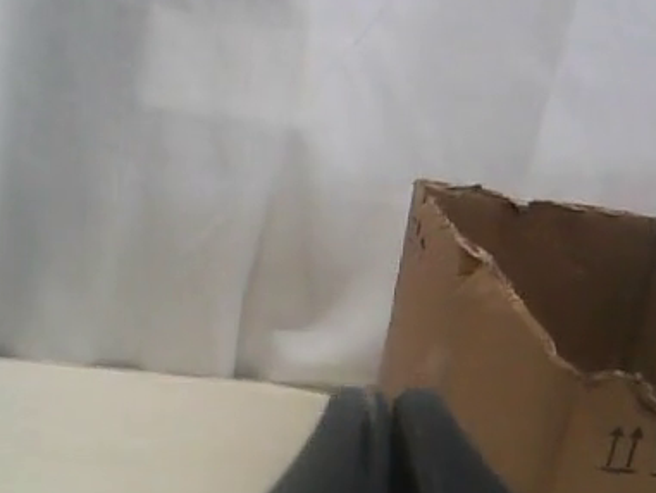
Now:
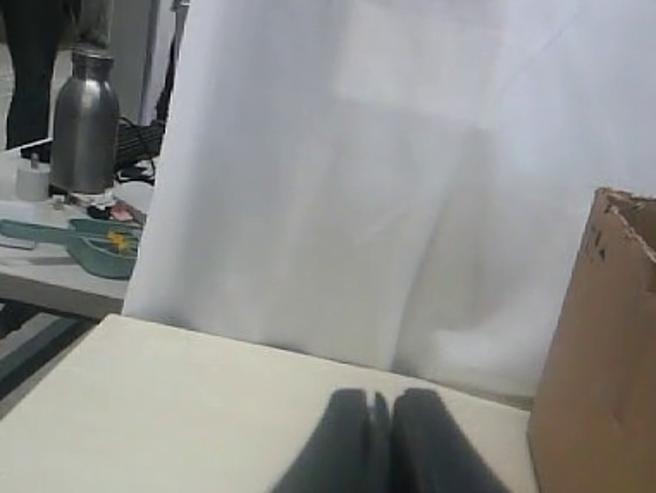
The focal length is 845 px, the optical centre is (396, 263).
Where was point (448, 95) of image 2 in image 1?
[261, 98]
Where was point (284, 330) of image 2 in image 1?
[115, 350]
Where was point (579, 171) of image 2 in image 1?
[397, 165]
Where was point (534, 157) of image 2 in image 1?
[353, 154]
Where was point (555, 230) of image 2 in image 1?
[380, 224]
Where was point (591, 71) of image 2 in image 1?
[398, 67]
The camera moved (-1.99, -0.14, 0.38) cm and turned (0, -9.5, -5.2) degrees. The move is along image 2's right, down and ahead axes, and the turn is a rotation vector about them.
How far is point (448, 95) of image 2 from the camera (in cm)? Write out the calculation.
In image 1: (261, 98)
Lens distortion: small
Without the rotation = (261, 98) rotated by (0, 9.5, 5.2) degrees = (417, 95)
Parallax in x = 417 - 448 = -31 px
Pixels from centre = 417 - 396 = 21 px
Depth = (focal length · move right - pixels from centre · move ahead) / parallax = (845 · (-1.99) - 21 · 0.38) / (-31) = (-1681.55 - 7.98) / (-31) = -1689.53 / (-31) = 54.5 cm
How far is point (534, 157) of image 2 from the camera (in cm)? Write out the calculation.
In image 1: (353, 154)
Lens distortion: small
Without the rotation = (353, 154) rotated by (0, 9.5, 5.2) degrees = (504, 156)
Parallax in x = 504 - 534 = -30 px
Pixels from centre = 504 - 396 = 108 px
Depth = (focal length · move right - pixels from centre · move ahead) / parallax = (845 · (-1.99) - 108 · 0.38) / (-30) = (-1681.55 - 41.04) / (-30) = -1722.59 / (-30) = 57.4 cm
